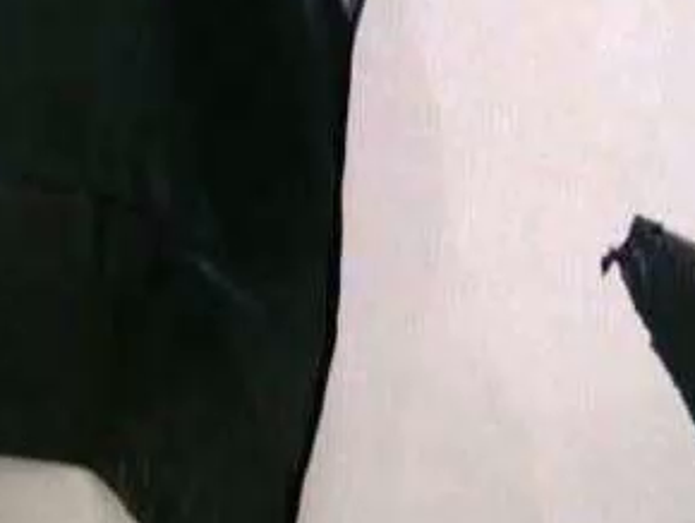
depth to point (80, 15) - 31 centimeters
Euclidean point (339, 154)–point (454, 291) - 12 centimeters
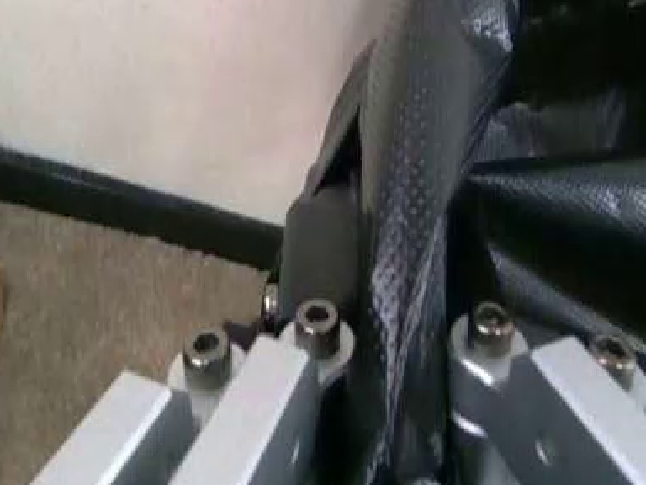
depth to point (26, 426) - 42 centimeters
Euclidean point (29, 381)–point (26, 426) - 3 centimeters
